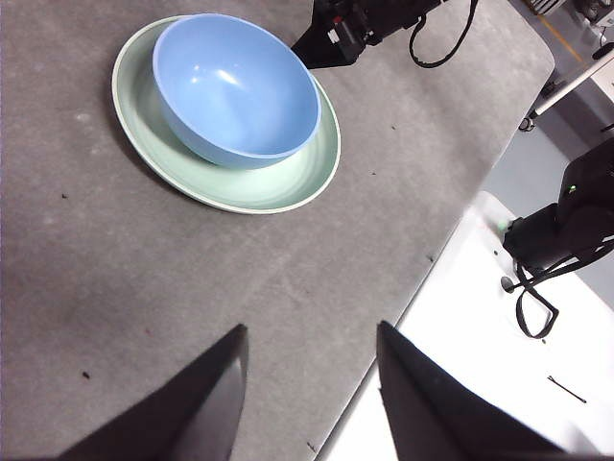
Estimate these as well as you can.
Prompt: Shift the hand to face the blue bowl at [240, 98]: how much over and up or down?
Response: left by 2.7 inches; up by 1.8 inches

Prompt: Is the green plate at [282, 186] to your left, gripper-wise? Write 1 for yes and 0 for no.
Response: 1

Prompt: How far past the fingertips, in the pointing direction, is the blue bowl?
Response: 12.4 inches

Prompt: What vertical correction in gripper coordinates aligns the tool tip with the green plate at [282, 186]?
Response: down by 1.1 inches

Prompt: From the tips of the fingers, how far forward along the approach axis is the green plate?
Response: 10.9 inches

